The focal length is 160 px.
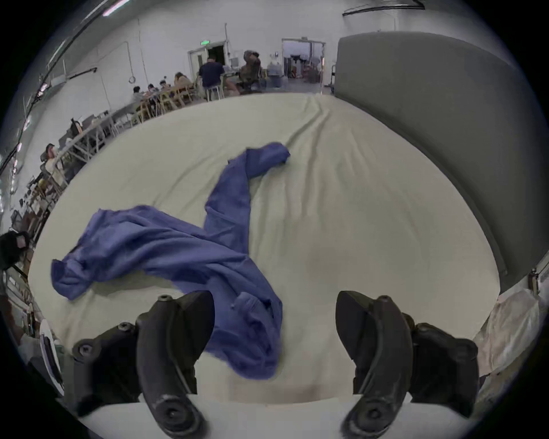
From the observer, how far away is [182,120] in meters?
0.648

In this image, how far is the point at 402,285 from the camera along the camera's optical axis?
0.155 m

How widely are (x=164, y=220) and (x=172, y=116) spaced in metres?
1.085

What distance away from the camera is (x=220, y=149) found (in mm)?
370

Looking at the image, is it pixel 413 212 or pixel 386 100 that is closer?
pixel 413 212

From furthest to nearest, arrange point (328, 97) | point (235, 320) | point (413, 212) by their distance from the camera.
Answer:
point (328, 97) > point (413, 212) > point (235, 320)

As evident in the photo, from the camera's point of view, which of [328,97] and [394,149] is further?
[328,97]

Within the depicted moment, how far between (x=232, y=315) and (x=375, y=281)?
0.163m

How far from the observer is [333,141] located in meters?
0.387

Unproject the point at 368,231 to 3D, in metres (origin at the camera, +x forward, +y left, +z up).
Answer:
(0.207, -0.134, -0.018)

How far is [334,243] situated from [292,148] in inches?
10.04

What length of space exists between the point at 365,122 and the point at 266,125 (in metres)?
0.419

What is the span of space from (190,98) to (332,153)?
226.31 inches

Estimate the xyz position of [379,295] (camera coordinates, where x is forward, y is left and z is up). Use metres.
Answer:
(0.152, -0.123, -0.089)

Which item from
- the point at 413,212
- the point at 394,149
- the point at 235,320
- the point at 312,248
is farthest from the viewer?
the point at 394,149

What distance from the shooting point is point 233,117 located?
55.6cm

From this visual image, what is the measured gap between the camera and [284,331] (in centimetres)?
13.0

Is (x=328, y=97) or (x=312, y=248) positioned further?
(x=328, y=97)

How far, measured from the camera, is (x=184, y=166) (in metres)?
0.333

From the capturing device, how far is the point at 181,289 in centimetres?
15.7

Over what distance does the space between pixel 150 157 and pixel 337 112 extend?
76.8 cm

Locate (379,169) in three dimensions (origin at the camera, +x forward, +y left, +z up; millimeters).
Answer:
(309, -240, 115)

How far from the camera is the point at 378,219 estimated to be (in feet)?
0.722
